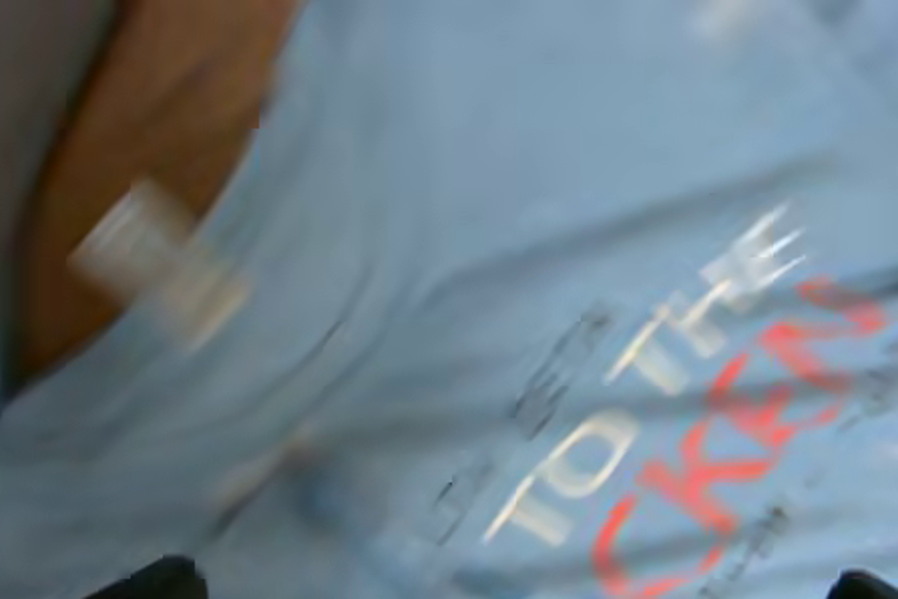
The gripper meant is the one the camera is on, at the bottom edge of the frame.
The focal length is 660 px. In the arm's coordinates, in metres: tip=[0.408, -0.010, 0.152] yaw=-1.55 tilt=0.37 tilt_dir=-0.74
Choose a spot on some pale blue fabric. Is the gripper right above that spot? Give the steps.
Pale blue fabric: at (523, 153)
Where the gripper would land: (405, 374)
Offset right in the image ≈ 0.046 m
Offset up in the image ≈ 0.082 m
Image right, in the arm's axes = (cos(yaw), sin(yaw)) = (cos(-1.55), sin(-1.55)) = (0.021, -1.000)
Image up, in the arm's axes = (-sin(yaw), cos(yaw)) = (1.000, 0.021)
Move = offset right * image right + offset up * image up = 0.046 * (0.021, -1.000) + 0.082 * (1.000, 0.021) = (0.083, -0.044) m
Goal = tip + move = (0.408, -0.010) + (0.083, -0.044) = (0.491, -0.054) m
Length of the move = sqrt(0.083^2 + (-0.044)^2) = 0.094 m
Lined up (within 0.02 m)? 0.094 >= 0.02, so no
